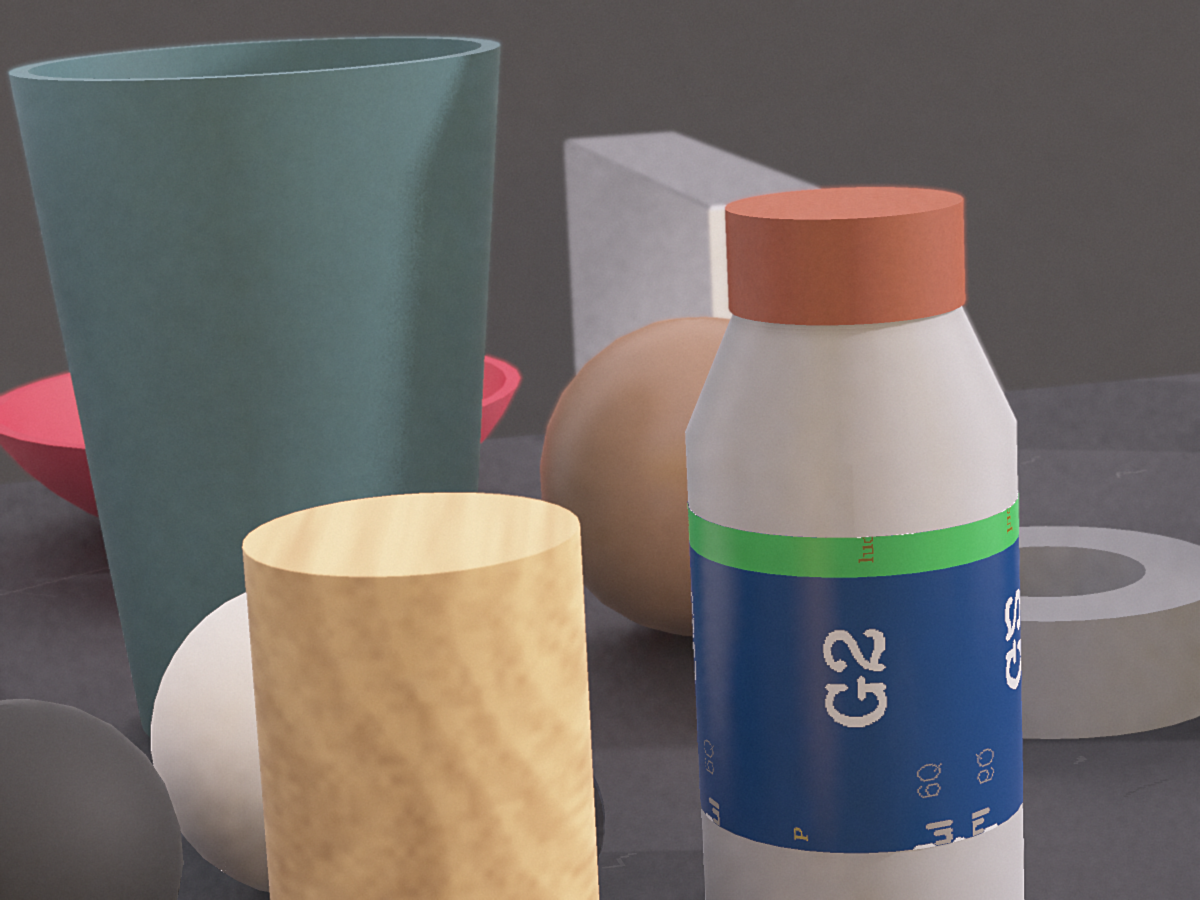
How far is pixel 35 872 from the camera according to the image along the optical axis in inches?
12.73

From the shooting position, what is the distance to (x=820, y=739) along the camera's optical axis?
34.2 centimetres

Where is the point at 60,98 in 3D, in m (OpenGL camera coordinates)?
(-0.081, 0.053, -0.415)

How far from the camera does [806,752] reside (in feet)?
1.127

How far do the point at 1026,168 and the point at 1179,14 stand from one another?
0.316 metres

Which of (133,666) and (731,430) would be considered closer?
(731,430)

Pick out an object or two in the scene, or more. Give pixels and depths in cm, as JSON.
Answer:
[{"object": "cup", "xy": [261, 291], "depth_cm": 41.4}]

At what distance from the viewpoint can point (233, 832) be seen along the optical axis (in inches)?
14.26

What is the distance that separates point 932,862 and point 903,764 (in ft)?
0.045

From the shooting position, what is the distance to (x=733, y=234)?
34.4 cm

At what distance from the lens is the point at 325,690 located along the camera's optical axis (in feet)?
0.847

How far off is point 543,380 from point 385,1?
1.952 ft

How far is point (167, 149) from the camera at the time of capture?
1.340 ft

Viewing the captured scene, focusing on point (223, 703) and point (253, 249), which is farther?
point (253, 249)

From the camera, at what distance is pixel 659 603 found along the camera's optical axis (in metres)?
0.476

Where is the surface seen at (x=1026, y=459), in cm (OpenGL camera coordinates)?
(9.5, -0.2, -61.9)

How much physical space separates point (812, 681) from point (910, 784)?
1.8cm
